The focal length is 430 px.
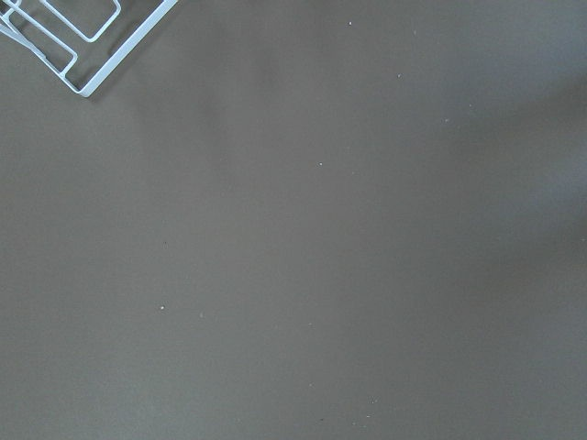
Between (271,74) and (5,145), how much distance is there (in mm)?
263

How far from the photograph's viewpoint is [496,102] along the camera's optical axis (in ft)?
1.28

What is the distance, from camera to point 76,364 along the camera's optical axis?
0.41m

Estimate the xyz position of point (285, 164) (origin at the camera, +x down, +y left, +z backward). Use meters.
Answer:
(-0.054, 0.008, -0.398)

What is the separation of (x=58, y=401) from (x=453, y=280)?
1.297 ft

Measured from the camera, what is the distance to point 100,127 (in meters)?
0.40

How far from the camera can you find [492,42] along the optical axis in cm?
38.9

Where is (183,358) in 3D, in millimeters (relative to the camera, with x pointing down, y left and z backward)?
(130, 105, -406)

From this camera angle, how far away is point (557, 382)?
15.52 inches

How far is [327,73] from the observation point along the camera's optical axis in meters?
0.40

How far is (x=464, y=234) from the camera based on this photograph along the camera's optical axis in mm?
394

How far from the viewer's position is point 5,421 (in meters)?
0.41

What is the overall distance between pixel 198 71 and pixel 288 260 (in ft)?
0.65

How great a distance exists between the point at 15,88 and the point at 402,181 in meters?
0.38

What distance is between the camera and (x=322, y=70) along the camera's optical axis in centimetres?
39.5

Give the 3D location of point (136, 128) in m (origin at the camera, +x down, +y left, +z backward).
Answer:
(-0.089, 0.149, -0.402)

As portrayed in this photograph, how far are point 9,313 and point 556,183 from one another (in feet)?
1.74

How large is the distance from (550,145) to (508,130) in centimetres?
4.1
